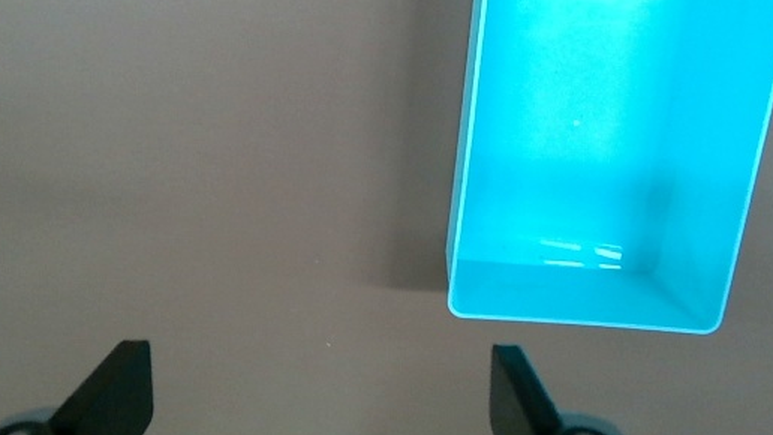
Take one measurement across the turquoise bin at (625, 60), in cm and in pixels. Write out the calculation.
True size ≈ 24.0 cm
Opposite edges: (462, 117), (762, 149)
Apparent size = sqrt((762 - 462)^2 + (149 - 117)^2) = 302 px
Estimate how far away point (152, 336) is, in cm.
62.4
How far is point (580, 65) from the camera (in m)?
0.552
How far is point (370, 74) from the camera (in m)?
0.557
